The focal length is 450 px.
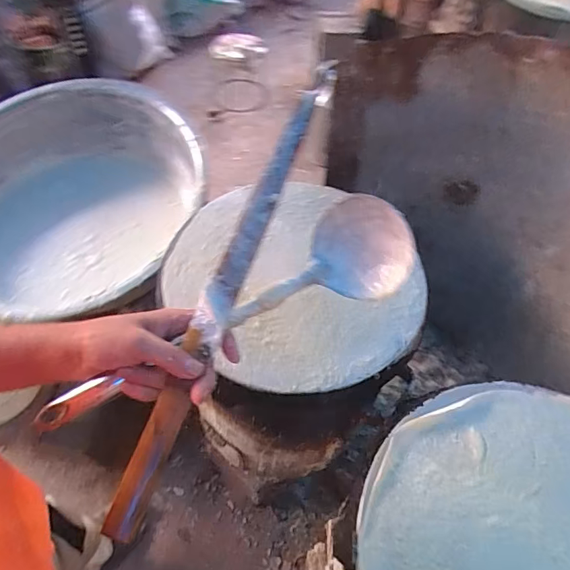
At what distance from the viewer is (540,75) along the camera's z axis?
79.8 centimetres

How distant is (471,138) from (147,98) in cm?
69.2

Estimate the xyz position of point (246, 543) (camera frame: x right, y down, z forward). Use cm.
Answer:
(-9.9, 67.5, 118.6)

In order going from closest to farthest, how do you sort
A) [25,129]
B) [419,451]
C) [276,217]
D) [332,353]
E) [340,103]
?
1. [419,451]
2. [332,353]
3. [276,217]
4. [340,103]
5. [25,129]

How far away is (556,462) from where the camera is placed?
491 mm

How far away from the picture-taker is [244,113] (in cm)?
221.8

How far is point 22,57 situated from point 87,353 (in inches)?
83.88

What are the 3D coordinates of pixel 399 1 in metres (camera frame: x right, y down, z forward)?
(0.503, -1.251, 2.000)

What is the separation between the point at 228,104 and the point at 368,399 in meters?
1.995

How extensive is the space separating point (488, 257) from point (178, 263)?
0.833 metres

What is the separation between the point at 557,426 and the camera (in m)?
0.508

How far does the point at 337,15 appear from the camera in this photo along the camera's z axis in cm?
209.7

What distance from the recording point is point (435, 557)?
45.4 centimetres

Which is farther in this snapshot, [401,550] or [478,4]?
[478,4]

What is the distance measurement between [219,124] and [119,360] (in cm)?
200.5

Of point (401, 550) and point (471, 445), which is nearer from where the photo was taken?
point (401, 550)

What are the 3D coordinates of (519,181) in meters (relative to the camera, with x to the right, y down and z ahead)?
(0.507, -0.224, 0.983)

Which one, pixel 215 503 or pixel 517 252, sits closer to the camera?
pixel 517 252

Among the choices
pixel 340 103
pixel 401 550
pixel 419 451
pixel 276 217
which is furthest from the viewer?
pixel 340 103

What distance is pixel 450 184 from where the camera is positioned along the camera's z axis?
1.053 m

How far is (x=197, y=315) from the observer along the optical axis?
15.01 inches

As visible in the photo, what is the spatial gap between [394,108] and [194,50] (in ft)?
6.277

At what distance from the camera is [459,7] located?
5.504ft
